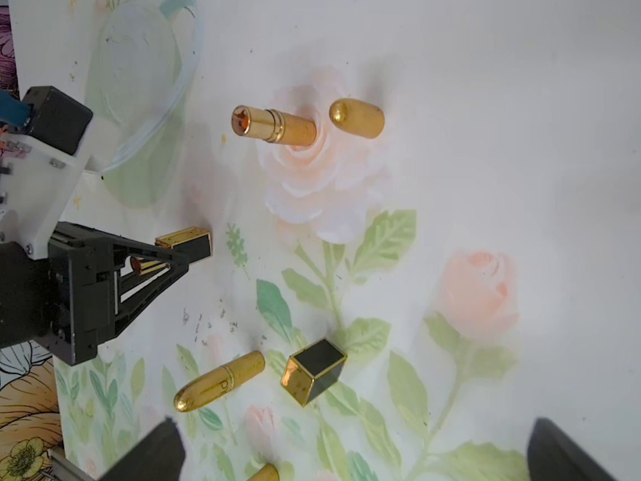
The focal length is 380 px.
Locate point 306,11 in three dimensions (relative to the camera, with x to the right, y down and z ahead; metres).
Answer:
(-0.009, -0.147, 0.252)

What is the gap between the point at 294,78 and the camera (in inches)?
10.49

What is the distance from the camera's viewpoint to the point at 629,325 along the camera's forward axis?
16.2cm

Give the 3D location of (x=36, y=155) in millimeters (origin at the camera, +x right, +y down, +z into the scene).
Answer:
(-166, -47, 235)

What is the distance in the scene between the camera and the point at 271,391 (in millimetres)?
322

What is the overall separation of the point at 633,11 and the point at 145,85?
392 mm

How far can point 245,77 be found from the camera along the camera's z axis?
29.6cm

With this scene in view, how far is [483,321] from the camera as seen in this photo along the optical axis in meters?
0.204

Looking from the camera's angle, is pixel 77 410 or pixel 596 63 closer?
pixel 596 63

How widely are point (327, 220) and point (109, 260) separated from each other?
0.141 m

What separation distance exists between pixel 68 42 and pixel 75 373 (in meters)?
0.414

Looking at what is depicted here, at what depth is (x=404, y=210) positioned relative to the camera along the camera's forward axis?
225 millimetres

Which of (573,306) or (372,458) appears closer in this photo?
(573,306)

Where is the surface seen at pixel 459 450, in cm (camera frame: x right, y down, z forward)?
(8.4, 11.7, 22.3)

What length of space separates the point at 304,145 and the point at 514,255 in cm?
15.1

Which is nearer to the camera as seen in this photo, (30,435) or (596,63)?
(596,63)

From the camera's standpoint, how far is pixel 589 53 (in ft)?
0.516

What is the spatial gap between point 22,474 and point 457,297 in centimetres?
76.0

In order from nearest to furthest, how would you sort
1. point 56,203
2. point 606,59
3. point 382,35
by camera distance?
point 606,59 < point 382,35 < point 56,203

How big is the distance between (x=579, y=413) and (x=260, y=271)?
9.01 inches

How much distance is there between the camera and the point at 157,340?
426 mm

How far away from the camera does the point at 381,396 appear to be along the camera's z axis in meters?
0.253

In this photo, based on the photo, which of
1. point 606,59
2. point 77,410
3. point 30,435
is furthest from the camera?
point 30,435
